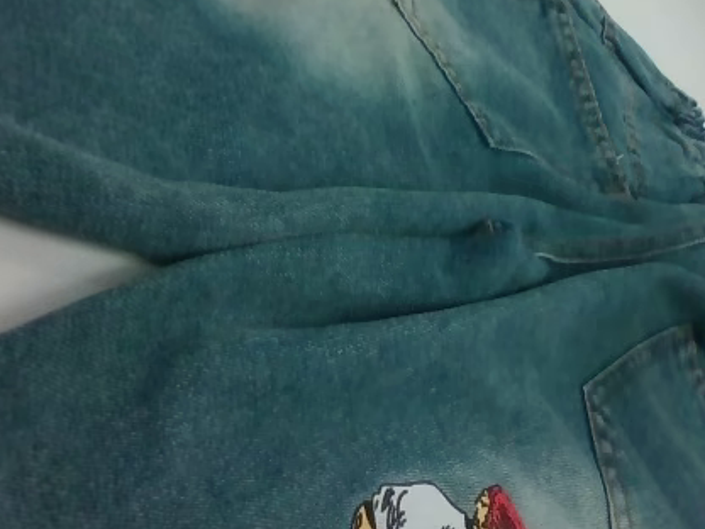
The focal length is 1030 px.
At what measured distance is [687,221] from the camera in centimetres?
43.8

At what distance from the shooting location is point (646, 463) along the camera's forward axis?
0.374 metres

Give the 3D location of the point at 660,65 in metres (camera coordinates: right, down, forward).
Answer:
(0.181, -0.117, 0.609)

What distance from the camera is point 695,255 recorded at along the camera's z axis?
0.430 meters

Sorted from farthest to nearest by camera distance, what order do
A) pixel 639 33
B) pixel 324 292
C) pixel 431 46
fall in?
pixel 639 33 > pixel 431 46 > pixel 324 292

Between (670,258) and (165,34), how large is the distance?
0.234 meters

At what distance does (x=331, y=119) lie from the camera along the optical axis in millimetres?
325

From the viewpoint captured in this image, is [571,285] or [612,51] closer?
[571,285]

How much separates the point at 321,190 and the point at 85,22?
0.244 feet

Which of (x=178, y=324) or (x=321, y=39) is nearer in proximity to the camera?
(x=178, y=324)

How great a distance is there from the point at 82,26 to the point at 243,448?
0.369ft

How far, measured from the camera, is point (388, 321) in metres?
0.277

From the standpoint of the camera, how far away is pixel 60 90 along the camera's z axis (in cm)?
24.3

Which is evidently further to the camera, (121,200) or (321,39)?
(321,39)

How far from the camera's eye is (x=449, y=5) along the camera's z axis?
0.413 metres

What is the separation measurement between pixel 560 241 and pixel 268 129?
133 millimetres

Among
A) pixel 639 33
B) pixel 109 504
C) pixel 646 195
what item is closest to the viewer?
pixel 109 504

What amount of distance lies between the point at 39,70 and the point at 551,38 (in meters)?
0.294

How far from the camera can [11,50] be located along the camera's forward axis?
238 millimetres

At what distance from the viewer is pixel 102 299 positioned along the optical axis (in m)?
0.216

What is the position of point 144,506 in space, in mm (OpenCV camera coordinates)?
(-42, 49, 212)

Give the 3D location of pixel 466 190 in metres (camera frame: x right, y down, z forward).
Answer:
(0.041, -0.026, 0.366)
